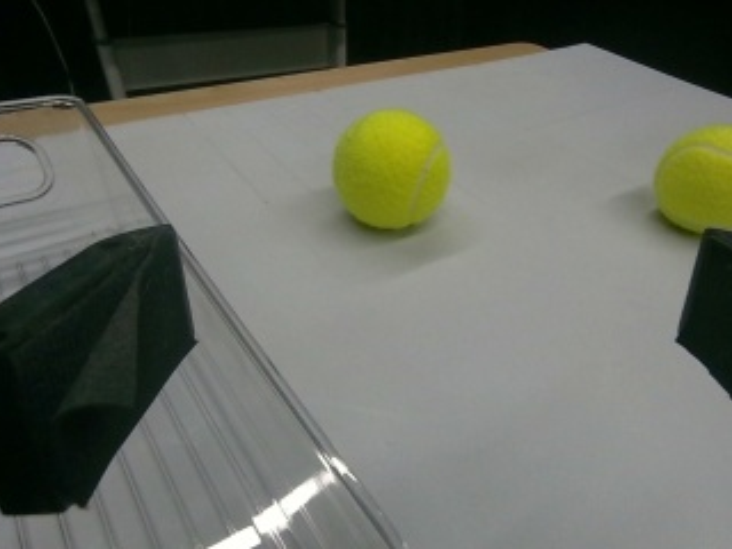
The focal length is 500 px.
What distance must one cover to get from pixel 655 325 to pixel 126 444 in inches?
9.59

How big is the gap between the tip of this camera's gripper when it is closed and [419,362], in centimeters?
12.3

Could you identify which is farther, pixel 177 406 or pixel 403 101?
pixel 403 101

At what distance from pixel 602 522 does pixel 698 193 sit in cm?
20.8

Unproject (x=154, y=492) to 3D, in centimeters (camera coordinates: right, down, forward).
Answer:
(-7.1, 7.4, 17.5)

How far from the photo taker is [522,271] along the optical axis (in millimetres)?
273

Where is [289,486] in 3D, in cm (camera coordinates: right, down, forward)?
(-2.7, 7.5, 17.8)

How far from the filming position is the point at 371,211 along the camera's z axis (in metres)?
0.273

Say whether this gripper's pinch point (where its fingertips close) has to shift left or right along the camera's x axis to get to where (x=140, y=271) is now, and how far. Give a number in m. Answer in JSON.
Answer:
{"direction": "left", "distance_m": 0.048}

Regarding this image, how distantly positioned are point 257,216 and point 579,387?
0.203 metres

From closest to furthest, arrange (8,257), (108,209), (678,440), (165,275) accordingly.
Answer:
(165,275) < (678,440) < (8,257) < (108,209)

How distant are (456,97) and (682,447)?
37.3cm

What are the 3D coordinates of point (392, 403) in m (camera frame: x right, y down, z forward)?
(0.011, 0.053, 0.205)

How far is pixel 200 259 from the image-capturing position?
0.893 feet

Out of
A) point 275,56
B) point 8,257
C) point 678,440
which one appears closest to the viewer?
point 678,440

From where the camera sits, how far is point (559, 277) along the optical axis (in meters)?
0.269

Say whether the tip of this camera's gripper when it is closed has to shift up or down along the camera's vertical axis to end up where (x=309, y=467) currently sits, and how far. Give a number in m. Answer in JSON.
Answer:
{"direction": "down", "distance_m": 0.075}

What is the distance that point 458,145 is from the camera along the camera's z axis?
391 mm

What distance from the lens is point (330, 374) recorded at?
8.50 inches

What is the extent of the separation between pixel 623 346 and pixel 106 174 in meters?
0.326

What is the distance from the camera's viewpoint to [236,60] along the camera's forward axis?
1.601 meters

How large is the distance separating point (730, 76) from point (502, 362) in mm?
719

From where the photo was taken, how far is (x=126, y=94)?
1.543 meters

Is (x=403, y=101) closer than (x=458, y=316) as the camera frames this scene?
No

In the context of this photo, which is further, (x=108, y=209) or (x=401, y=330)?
(x=108, y=209)

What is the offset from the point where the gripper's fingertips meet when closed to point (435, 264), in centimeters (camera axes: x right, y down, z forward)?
(2.5, -0.1, 16.9)

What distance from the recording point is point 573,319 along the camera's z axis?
0.244m
